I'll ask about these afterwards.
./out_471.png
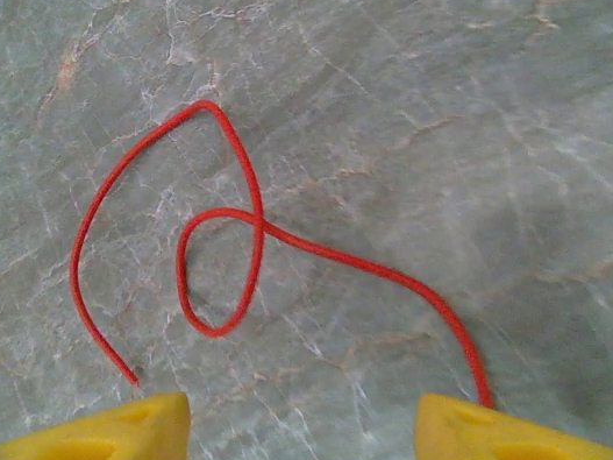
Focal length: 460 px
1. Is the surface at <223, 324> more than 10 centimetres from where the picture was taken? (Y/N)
Y
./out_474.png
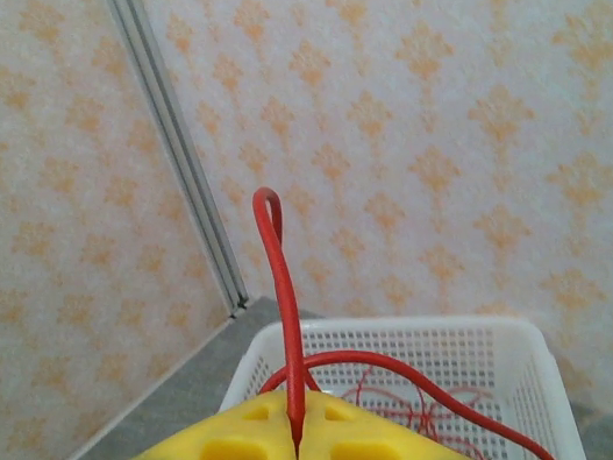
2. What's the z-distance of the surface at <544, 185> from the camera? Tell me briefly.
Somewhere near 43.3 centimetres.
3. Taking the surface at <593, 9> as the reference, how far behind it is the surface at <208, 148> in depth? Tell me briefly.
Estimated 39.2 centimetres.
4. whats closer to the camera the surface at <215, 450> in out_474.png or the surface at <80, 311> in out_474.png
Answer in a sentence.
The surface at <215, 450> in out_474.png sits closer.
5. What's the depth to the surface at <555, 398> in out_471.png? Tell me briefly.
About 12.0 centimetres.
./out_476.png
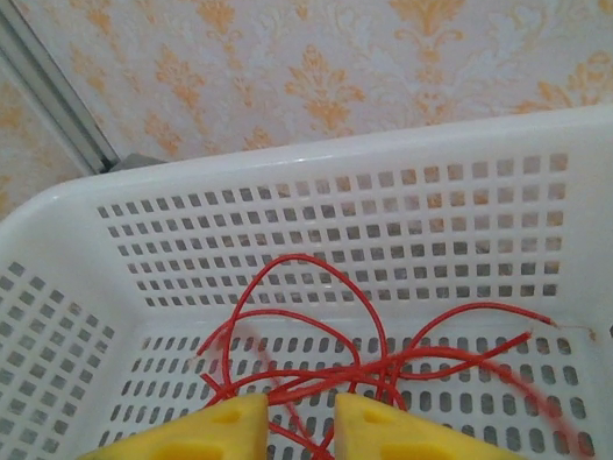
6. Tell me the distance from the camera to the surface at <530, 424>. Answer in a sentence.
That's 20.0 centimetres.
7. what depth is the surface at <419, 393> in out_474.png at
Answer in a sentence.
The depth is 56.2 centimetres.
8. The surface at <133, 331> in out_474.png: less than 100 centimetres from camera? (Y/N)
Y
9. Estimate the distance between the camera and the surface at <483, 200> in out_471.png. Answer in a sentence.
I'd say 13.0 centimetres.
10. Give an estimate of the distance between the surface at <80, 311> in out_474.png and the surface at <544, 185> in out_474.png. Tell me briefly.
Roughly 63.8 centimetres in a straight line.
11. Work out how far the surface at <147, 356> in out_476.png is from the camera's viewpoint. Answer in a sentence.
The surface at <147, 356> in out_476.png sits about 28.9 centimetres away.
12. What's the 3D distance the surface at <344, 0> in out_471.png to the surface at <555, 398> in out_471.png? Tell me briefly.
Approximately 13.5 centimetres.
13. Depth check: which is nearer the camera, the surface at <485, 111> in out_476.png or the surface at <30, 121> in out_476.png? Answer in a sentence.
I'd say the surface at <485, 111> in out_476.png.
